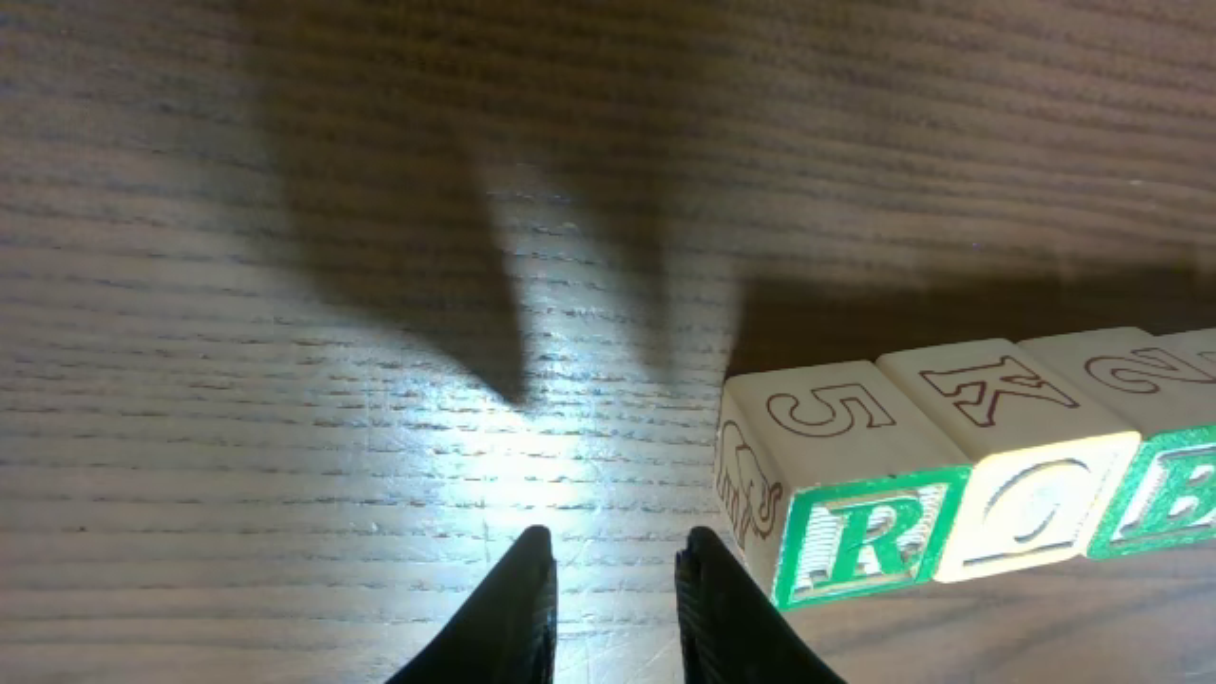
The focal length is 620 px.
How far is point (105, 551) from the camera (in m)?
0.108
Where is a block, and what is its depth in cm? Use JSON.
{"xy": [1049, 445], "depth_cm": 9.2}
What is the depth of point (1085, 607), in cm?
18.0
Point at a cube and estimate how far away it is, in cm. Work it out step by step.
Position in the image: (1133, 371)
Opposite edges: (1113, 330), (1150, 549)
Size in pixels = √((1150 − 1113)² + (549 − 330)²) = 222 px
Real size ≈ 4.1 cm
Distance from the camera = focal length × real size / size in pixels = 620 × 4.1 / 222 = 11.5 cm
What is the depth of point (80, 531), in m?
0.105
